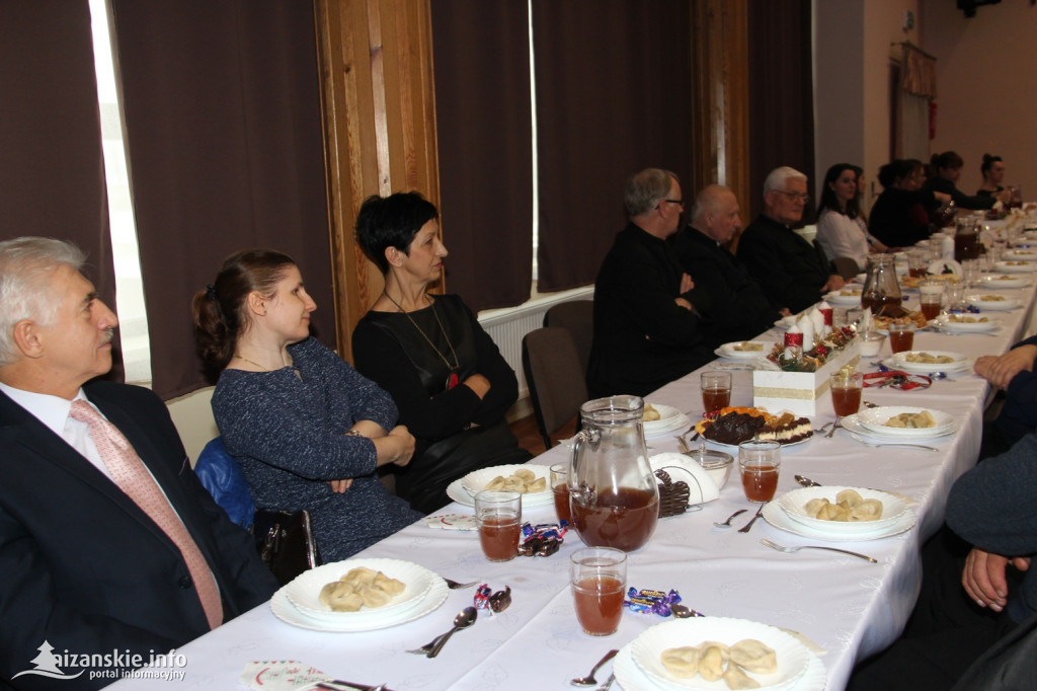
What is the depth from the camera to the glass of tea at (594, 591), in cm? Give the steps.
Opposite edges: (598, 547), (598, 636)
Actual span across the line of sight ≈ 11.5 cm
Span in the image = 636 − 547 = 89 px
Focal length ≈ 890 px
Distance from the camera = focal length × actual span / span in the image = 890 × 11.5 / 89 = 115.0 cm
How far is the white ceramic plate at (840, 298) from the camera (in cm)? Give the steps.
Opposite edges: (824, 298), (860, 302)
Actual span across the line of sight ≈ 16.7 cm
Span in the image = √((860 − 824)² + (302 − 298)²) = 36 px
Distance from the camera = focal length × actual span / span in the image = 890 × 16.7 / 36 = 412.9 cm
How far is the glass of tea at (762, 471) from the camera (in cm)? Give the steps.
Opposite edges: (759, 440), (759, 502)
Actual span across the line of sight ≈ 11.0 cm
Span in the image = 502 − 440 = 62 px
Distance from the camera = focal length × actual span / span in the image = 890 × 11.0 / 62 = 157.9 cm
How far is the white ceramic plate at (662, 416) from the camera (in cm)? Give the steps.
Opposite edges: (643, 414), (681, 414)
Actual span across the line of sight ≈ 9.1 cm
Span in the image = 681 − 643 = 38 px
Distance from the camera = focal length × actual span / span in the image = 890 × 9.1 / 38 = 213.1 cm
